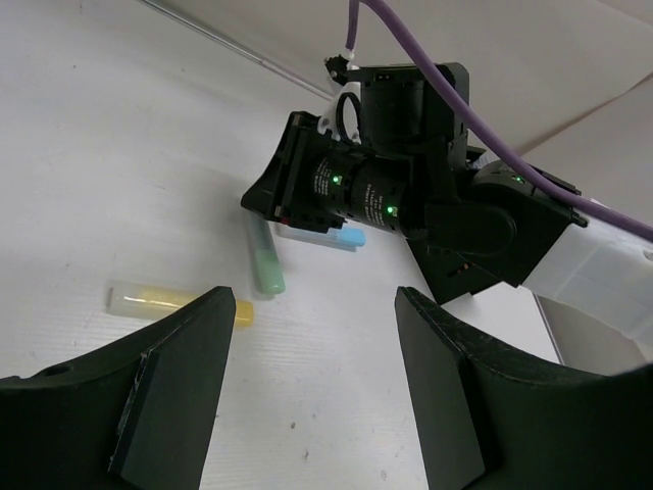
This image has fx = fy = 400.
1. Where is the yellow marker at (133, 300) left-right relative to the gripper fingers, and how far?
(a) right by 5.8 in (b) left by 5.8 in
b
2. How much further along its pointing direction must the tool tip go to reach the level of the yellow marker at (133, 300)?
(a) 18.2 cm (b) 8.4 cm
b
